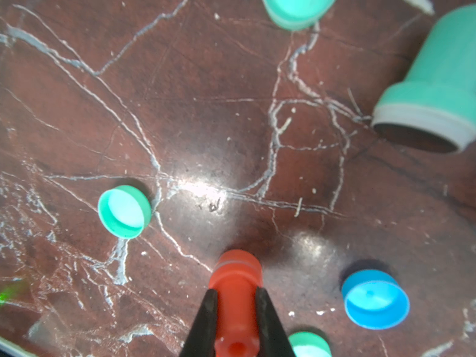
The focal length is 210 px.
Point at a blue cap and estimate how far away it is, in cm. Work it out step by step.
Location: (375, 299)
Endpoints: (370, 269), (382, 329)
Size in pixels = √((382 − 370)² + (329 − 269)²) = 61 px
Real size ≈ 2.8 cm
Distance = focal length × real size / size in pixels = 210 × 2.8 / 61 = 9.6 cm
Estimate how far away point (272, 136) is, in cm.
8.9
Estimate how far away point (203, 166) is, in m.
0.099
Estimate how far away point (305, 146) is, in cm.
8.8
